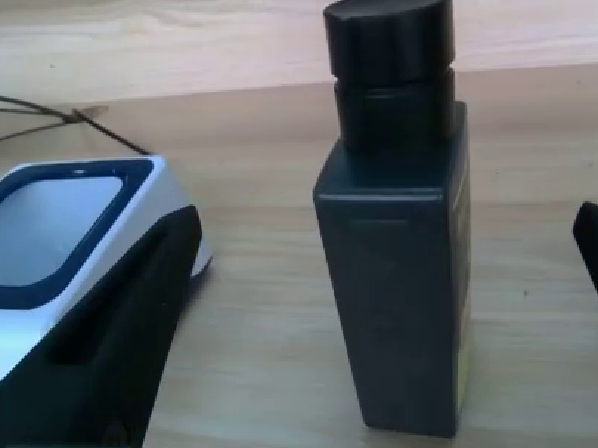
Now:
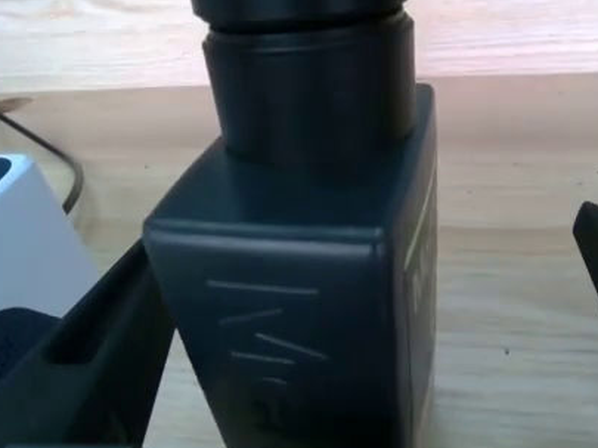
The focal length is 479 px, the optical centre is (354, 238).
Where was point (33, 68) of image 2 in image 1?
[108, 79]
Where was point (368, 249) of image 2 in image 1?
[435, 197]
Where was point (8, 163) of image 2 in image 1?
[150, 162]
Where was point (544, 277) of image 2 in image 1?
[557, 239]
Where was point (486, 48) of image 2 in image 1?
[510, 44]
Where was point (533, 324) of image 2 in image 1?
[548, 274]
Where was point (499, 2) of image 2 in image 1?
[521, 2]
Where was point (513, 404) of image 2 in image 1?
[531, 331]
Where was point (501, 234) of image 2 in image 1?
[523, 207]
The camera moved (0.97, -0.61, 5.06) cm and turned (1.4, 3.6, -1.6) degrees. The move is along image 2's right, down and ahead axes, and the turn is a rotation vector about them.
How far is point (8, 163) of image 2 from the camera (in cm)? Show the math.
Same point in image 1: (150, 162)
Lens distortion: small
Corrected for the turn = (150, 162) rotated by (-1.4, -3.6, 1.6) degrees = (116, 166)
Shift in x = 116 - 8 = 108 px
Pixels from centre = 116 - 354 = -238 px
Depth = (focal length · move right - pixels from centre · move ahead) / shift = (479 · 0.97 - (-238) · 5.06) / 108 = (464.63 - (-1204.28)) / 108 = 1668.91 / 108 = 15.5 cm
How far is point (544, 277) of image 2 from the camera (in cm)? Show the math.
Same point in image 1: (557, 239)
Lens distortion: small
Corrected for the turn = (557, 239) rotated by (-1.4, -3.6, 1.6) degrees = (522, 256)
Shift in x = 522 - 544 = -22 px
Pixels from centre = 522 - 354 = 168 px
Depth = (focal length · move right - pixels from centre · move ahead) / shift = (479 · 0.97 - 168 · 5.06) / (-22) = (464.63 - 850.08) / (-22) = -385.45 / (-22) = 17.5 cm
